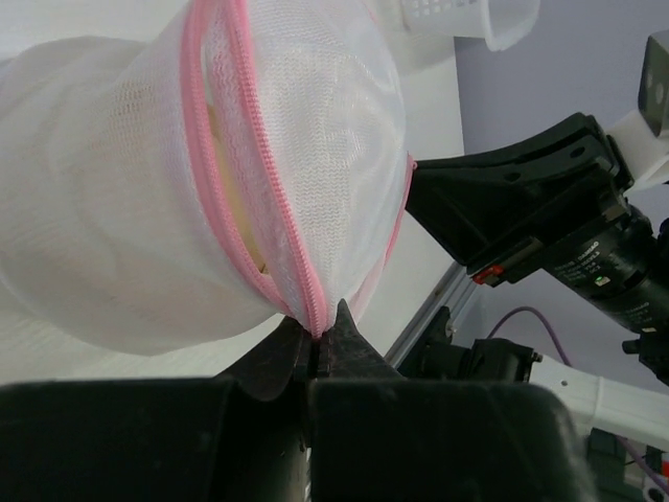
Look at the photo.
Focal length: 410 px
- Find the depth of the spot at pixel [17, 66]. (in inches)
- 7.2 in
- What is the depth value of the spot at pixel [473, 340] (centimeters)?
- 78.7 cm
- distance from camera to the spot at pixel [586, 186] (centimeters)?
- 21.0 cm
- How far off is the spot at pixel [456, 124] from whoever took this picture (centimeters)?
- 63.1 cm
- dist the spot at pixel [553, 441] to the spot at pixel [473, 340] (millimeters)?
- 809 mm
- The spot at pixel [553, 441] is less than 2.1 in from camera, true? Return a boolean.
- true
